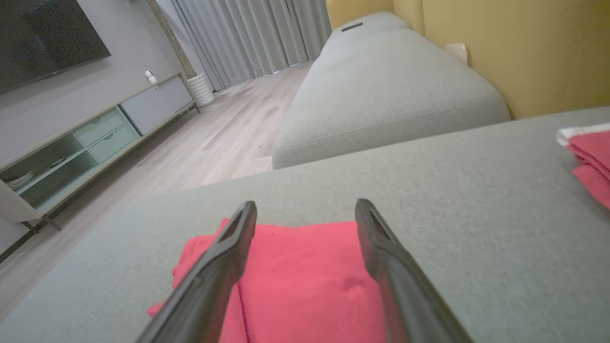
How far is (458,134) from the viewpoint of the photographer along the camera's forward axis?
386 mm

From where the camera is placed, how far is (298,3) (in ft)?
10.712

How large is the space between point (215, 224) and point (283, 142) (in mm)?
339

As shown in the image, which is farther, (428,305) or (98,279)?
(98,279)

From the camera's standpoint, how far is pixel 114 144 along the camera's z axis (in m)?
2.005

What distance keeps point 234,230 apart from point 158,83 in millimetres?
2993

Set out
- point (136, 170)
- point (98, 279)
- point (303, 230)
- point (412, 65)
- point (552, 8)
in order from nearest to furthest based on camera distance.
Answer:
point (303, 230) → point (98, 279) → point (552, 8) → point (412, 65) → point (136, 170)

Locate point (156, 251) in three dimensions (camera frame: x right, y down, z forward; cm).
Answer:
(-21.9, 11.8, 34.9)

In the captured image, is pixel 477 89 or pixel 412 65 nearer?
pixel 477 89

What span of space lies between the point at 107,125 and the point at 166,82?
894 mm

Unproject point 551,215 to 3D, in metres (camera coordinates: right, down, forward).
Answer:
(0.216, 0.039, 0.206)

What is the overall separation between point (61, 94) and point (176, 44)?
1.496 meters

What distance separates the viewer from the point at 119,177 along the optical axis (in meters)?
2.022

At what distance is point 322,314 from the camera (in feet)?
0.558

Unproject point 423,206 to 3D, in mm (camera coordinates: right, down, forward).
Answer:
(125, 37, 258)

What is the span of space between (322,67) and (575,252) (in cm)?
104.3

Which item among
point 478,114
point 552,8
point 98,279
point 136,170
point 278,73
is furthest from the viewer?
point 278,73

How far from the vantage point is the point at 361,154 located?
1.370 feet

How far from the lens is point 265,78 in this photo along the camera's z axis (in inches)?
138.76

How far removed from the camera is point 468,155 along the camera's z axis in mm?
313

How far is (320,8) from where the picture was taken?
127.99 inches

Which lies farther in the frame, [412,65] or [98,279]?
[412,65]

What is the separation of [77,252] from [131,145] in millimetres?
2036
